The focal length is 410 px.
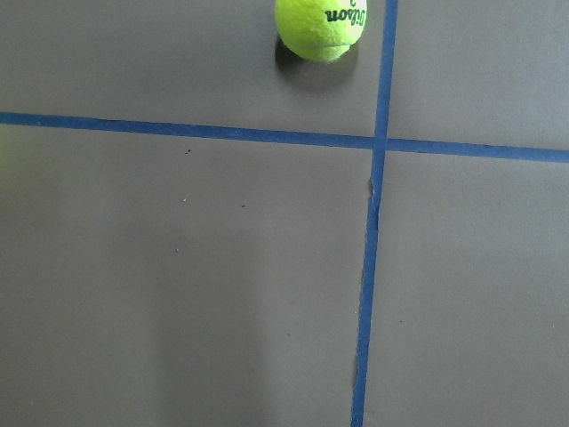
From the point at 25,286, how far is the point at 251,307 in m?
0.197

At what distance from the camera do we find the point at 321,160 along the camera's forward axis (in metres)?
0.344

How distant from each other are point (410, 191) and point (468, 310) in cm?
11.1

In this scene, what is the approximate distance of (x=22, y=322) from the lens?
0.356 m

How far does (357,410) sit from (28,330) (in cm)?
29.3

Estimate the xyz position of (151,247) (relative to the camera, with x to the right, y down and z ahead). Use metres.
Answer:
(-0.114, 0.030, 0.351)

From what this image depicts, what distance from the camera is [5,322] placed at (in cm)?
35.7

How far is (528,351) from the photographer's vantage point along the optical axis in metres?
0.347

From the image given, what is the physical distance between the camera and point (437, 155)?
13.48 inches

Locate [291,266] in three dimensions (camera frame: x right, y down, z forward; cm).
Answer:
(0.5, 4.6, 34.9)

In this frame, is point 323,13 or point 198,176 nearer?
point 323,13

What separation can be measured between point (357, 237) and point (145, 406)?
9.25 inches

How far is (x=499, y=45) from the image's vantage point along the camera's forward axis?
13.30 inches

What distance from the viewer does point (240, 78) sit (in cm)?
34.4

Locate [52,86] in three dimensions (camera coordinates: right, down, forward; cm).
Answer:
(-19.7, -10.6, 34.8)

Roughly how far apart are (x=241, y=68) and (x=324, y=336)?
237 mm

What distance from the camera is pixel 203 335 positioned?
35.3 centimetres

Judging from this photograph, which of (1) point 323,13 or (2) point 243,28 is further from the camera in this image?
(2) point 243,28

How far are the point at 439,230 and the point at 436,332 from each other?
3.39 inches

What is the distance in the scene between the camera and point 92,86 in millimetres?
347

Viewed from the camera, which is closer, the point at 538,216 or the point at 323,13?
the point at 323,13
